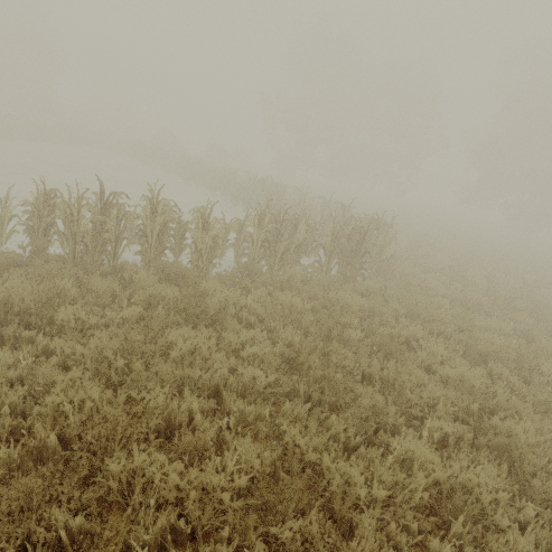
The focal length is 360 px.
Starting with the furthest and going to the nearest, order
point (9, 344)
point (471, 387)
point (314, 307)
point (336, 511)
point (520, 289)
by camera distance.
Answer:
1. point (520, 289)
2. point (314, 307)
3. point (471, 387)
4. point (9, 344)
5. point (336, 511)

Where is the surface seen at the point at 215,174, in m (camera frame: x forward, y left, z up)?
(22.02, 3.85, 6.47)

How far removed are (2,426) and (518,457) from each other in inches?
221

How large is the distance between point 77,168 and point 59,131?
12715 millimetres

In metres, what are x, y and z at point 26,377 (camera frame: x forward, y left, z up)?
(3.97, 2.81, -1.13)

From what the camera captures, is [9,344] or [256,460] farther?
[9,344]

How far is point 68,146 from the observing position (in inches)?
1301

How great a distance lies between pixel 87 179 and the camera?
19.6 metres

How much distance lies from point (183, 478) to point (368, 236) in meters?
8.56

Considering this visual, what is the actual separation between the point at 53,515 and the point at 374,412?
3.55 m

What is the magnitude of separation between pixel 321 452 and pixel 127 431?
78.7 inches

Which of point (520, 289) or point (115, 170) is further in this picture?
point (115, 170)

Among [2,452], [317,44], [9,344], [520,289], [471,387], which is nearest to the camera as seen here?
[2,452]

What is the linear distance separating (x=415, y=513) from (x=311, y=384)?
1.86 meters

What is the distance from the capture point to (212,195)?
21.6m

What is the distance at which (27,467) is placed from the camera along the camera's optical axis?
128 inches

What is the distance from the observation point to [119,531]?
3020 millimetres

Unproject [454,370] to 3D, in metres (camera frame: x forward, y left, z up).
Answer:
(5.73, -2.69, -1.41)

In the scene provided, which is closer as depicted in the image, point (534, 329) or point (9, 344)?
point (9, 344)

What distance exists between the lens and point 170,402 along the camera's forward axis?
167 inches
